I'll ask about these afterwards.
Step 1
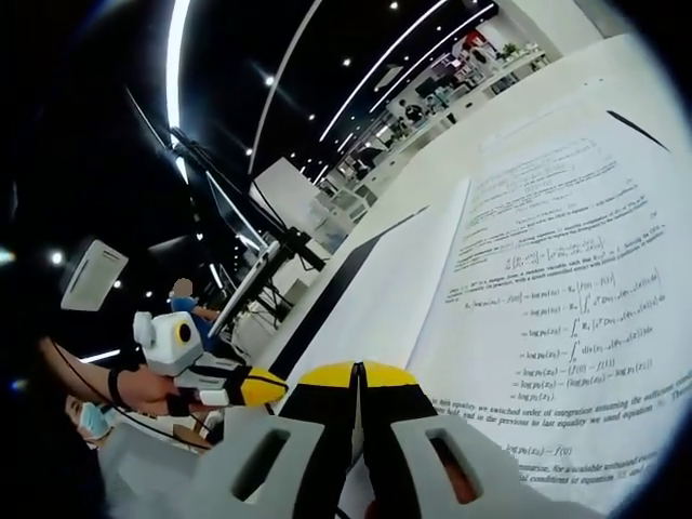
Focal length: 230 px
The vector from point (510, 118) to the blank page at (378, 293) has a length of 401 mm.
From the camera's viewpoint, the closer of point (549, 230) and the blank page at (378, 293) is point (549, 230).
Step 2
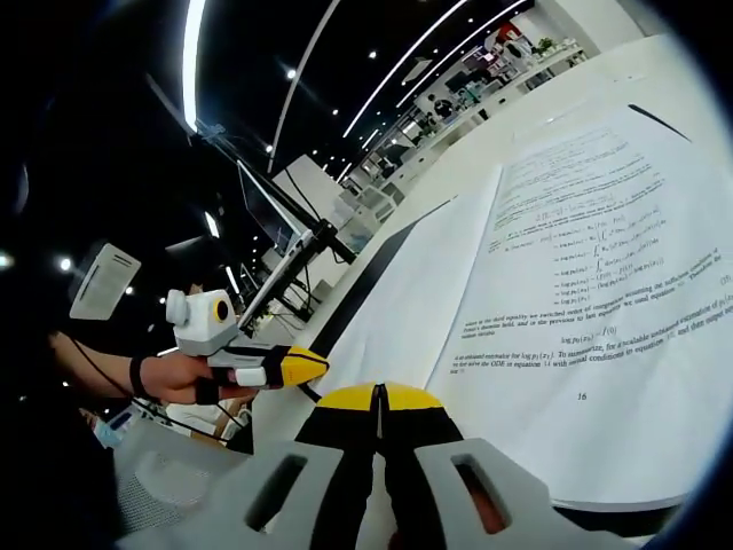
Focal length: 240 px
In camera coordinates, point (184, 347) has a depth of 199 mm.
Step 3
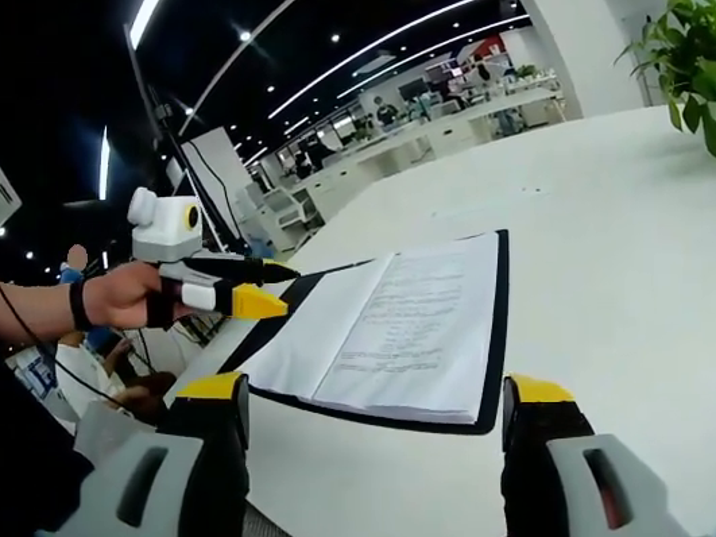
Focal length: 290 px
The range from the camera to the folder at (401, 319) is 346 mm.
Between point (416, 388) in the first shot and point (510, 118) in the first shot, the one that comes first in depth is point (416, 388) in the first shot.
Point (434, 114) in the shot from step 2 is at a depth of 4480 mm.
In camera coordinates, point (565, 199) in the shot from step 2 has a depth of 115 mm.
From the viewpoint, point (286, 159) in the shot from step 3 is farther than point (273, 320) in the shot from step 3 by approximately 4847 mm.
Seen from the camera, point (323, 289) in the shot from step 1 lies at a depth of 429 mm.
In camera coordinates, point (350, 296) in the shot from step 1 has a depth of 280 mm.
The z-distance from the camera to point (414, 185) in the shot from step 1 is 477 mm.
